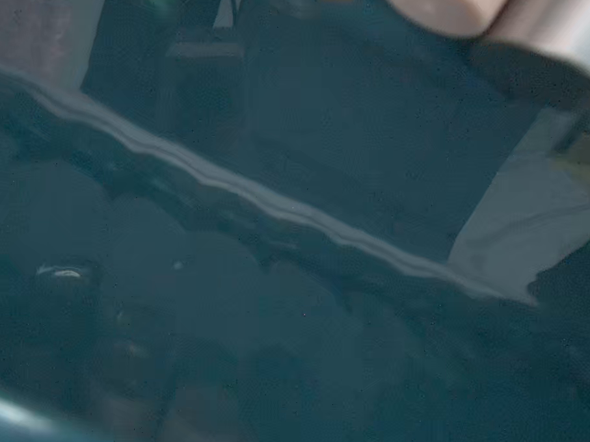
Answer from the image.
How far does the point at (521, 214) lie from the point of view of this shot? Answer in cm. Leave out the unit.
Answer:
10.7
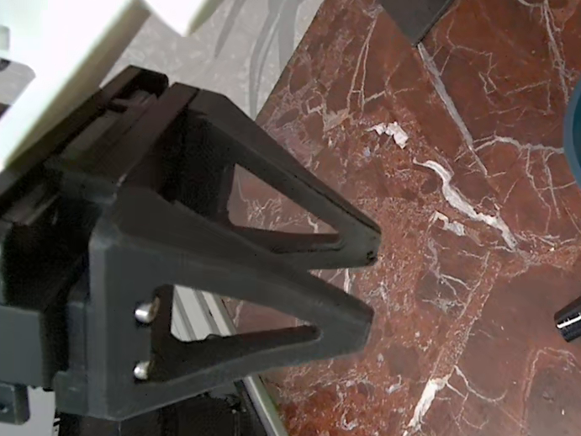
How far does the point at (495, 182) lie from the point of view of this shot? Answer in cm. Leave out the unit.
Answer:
38.2
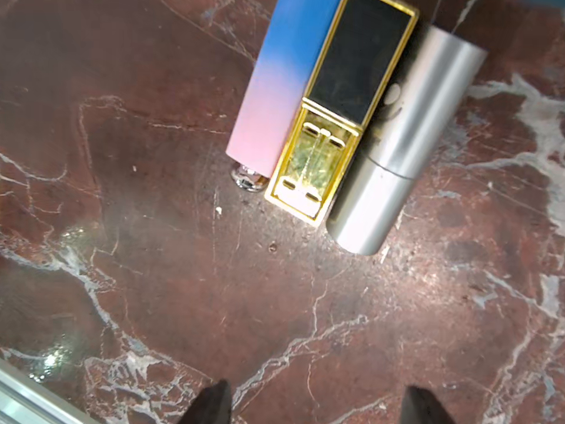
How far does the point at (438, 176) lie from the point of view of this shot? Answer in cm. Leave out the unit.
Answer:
14.4
